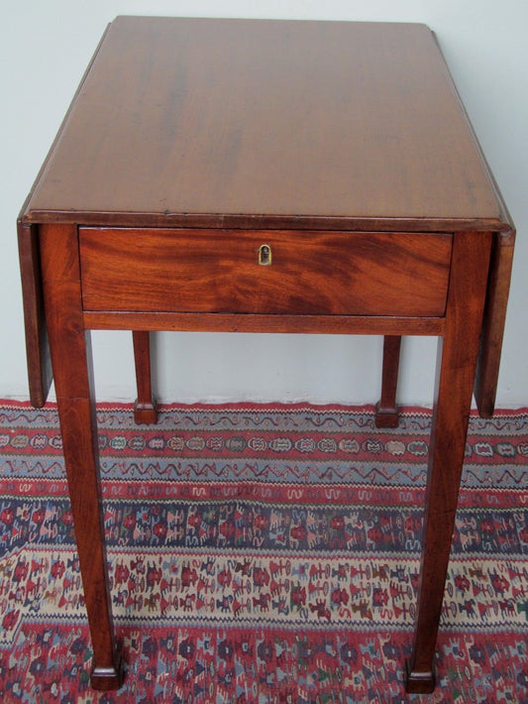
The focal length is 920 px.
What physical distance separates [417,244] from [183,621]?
882mm

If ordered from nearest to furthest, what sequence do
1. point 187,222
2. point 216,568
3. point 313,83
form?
1. point 187,222
2. point 313,83
3. point 216,568

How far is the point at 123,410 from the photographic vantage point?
87.2 inches

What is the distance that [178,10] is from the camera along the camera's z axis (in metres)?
1.80

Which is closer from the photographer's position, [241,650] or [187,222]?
[187,222]

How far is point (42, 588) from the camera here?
1747mm

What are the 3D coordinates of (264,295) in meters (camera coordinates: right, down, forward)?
(0.00, -0.07, 1.21)

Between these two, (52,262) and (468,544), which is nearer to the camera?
(52,262)

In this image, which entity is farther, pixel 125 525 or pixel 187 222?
pixel 125 525

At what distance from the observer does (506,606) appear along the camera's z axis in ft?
5.66

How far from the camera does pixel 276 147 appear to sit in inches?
51.4

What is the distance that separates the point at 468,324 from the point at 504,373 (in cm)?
106

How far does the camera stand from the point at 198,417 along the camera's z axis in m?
2.19

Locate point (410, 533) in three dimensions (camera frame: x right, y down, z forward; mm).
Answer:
(297, 369, 1875)

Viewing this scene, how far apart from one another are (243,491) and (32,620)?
0.51 metres

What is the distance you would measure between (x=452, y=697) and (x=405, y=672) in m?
0.09

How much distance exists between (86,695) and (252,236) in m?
0.87

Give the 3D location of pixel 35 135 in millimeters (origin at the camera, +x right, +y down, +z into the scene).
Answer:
(-476, -450, 1924)

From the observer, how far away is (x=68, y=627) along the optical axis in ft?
5.49

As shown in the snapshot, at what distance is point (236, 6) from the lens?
1.79 m

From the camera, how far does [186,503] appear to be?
1.94 m

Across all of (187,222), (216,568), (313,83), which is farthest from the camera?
(216,568)

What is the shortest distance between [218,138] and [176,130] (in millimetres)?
66
